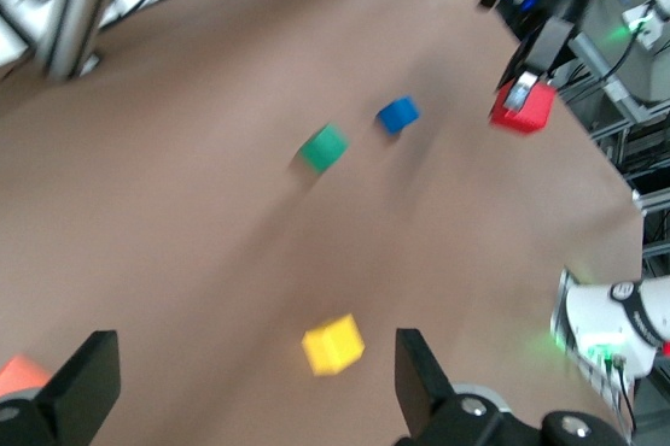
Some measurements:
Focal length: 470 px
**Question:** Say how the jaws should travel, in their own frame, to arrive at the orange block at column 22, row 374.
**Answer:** left by 22.3 cm, down by 14.5 cm and forward by 23.1 cm

